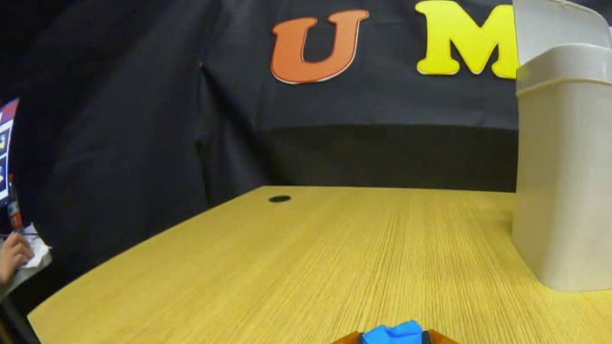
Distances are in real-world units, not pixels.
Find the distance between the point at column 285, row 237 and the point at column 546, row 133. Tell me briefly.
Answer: Roughly 368 millimetres in a straight line.
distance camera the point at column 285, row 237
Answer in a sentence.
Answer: Its depth is about 401 millimetres.
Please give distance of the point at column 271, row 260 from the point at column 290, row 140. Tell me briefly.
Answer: About 503 millimetres.
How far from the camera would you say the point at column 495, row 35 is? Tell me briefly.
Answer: 535 millimetres.
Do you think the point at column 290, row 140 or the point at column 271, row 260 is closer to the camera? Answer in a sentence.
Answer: The nearer one is the point at column 271, row 260.
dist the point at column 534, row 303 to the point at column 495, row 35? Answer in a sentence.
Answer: I get 731 millimetres.
